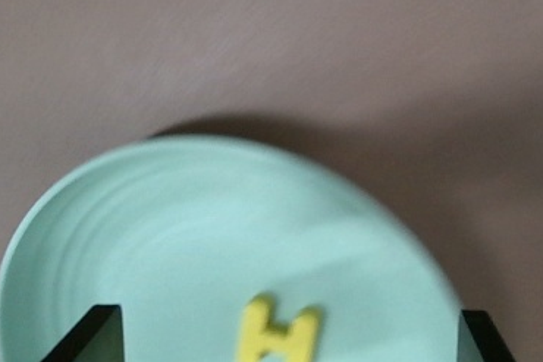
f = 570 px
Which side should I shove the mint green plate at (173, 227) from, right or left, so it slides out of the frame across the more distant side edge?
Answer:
Left.
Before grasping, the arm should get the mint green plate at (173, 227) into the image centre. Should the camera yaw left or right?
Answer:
Left.
